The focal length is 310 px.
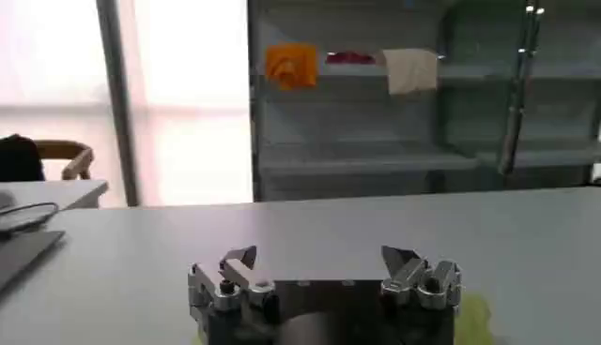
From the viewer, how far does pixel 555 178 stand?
1.703 m

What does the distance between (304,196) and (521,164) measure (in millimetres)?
966

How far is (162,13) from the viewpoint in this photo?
1490 mm

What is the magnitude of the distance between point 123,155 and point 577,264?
71.26 inches

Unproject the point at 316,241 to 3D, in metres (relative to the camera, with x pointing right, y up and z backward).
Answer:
(0.023, -0.098, -0.465)

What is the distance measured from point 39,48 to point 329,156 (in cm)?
149.0

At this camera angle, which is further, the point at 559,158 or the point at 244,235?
the point at 559,158

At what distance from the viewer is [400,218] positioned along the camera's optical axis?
547 millimetres

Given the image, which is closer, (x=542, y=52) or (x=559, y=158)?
(x=559, y=158)

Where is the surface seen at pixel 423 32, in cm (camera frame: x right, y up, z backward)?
(58.5, 69.4, -148.1)

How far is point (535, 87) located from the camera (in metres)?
1.613

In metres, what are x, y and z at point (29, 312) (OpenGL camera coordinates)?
(-0.278, -0.140, -0.316)

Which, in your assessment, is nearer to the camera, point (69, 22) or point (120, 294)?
point (120, 294)

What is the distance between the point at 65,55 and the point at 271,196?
122.7 centimetres

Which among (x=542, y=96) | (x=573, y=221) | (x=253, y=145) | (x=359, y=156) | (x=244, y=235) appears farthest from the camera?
(x=542, y=96)

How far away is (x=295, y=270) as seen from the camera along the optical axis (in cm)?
39.1

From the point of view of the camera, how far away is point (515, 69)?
3.598ft

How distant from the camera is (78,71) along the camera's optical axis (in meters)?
1.532

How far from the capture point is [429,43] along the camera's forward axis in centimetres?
150.3

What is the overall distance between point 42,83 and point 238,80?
96.9cm

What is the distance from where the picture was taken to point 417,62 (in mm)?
1130

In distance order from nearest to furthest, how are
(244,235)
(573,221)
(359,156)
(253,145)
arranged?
(244,235) → (573,221) → (359,156) → (253,145)

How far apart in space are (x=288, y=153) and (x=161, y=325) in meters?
1.062
